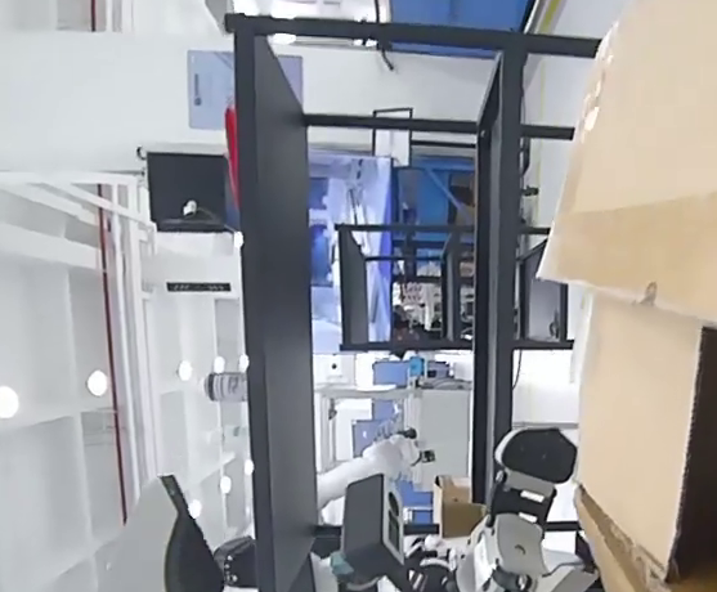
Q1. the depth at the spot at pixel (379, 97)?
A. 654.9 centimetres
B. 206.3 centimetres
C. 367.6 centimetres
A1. C

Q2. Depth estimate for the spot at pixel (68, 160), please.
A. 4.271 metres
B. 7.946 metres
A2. A

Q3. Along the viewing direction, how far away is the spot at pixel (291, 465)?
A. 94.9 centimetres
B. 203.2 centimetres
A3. A

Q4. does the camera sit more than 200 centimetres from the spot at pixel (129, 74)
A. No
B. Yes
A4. B

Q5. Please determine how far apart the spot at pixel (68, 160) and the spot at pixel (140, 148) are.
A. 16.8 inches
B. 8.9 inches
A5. A

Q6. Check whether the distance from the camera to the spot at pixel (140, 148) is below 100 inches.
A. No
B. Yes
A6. A

